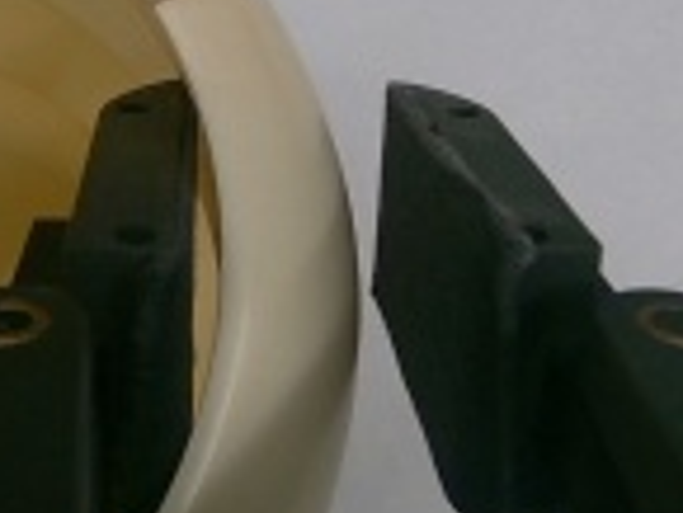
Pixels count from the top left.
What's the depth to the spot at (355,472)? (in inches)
Somewhere near 6.8 in.
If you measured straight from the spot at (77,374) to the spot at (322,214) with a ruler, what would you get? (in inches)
About 1.2 in, straight-line.
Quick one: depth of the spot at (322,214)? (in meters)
Looks like 0.092 m.
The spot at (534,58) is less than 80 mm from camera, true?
no
